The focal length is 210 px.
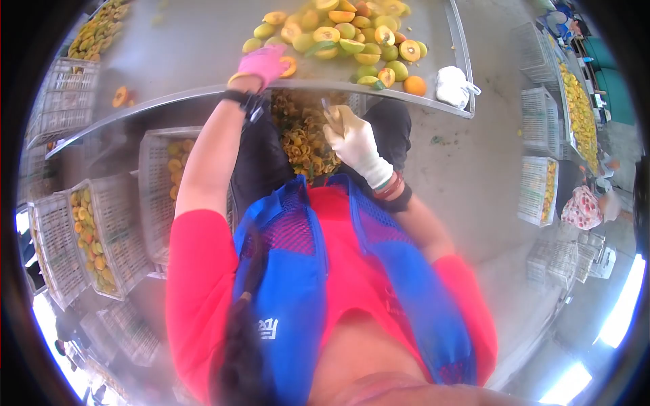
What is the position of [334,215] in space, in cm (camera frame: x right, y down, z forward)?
(0.2, 1.3, 35.2)

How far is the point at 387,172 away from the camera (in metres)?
0.355

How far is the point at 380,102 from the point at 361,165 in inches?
8.87

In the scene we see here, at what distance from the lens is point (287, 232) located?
0.889ft

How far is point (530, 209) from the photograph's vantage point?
1099mm

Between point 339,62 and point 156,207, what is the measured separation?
2.910ft

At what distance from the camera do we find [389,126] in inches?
17.93

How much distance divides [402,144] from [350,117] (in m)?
0.196

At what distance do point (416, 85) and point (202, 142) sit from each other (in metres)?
0.554

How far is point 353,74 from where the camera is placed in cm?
47.0

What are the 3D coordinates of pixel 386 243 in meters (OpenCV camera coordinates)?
(0.072, 0.049, 0.276)

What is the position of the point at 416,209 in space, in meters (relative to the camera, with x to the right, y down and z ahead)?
(0.155, 0.002, 0.369)

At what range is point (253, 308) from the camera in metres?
0.165

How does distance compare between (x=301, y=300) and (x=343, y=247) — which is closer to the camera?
(x=301, y=300)

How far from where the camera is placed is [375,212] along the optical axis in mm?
345

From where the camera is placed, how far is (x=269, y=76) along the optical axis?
30.8 cm

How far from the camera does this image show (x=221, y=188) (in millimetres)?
287

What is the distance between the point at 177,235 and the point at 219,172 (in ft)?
0.391

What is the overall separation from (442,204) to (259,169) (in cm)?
102.6
